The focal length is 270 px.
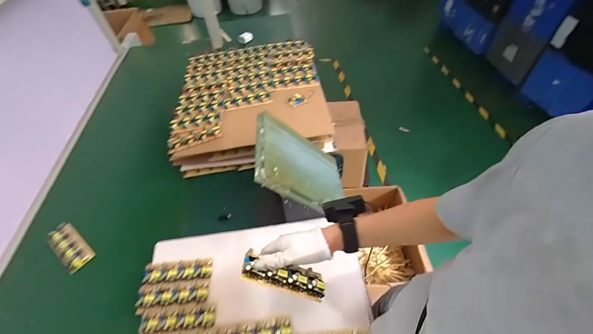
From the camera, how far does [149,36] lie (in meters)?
1.656

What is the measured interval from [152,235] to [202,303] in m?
0.352

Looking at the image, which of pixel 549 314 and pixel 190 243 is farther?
pixel 190 243

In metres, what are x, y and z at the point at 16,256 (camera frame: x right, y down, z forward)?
(-0.622, 0.198, 0.599)

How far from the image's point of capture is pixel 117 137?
1.089 meters

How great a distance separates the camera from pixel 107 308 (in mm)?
659

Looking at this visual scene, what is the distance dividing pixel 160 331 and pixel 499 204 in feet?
1.804

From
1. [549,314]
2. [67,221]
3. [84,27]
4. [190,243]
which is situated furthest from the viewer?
[84,27]

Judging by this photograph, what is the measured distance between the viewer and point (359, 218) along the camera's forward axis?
412 millimetres

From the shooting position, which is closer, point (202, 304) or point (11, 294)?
point (202, 304)

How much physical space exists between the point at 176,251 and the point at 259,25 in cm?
141.4

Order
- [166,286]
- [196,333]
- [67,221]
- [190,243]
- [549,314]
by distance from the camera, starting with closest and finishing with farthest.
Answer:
[549,314] < [196,333] < [166,286] < [190,243] < [67,221]

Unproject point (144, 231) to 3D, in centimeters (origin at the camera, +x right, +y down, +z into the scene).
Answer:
(-43.1, 18.3, 76.3)

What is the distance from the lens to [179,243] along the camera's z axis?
0.590m

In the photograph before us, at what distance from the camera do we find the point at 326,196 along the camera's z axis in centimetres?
58.9

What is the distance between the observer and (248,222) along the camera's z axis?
31.84 inches

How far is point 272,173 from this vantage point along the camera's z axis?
485mm

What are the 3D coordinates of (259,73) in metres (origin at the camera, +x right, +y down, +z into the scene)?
(-0.120, -0.301, 0.868)

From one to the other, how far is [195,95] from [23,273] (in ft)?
1.910

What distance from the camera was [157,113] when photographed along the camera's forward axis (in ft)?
3.917

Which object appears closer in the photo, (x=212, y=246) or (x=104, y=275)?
(x=212, y=246)

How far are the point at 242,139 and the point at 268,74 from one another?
0.936ft

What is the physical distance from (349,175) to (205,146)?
0.743m
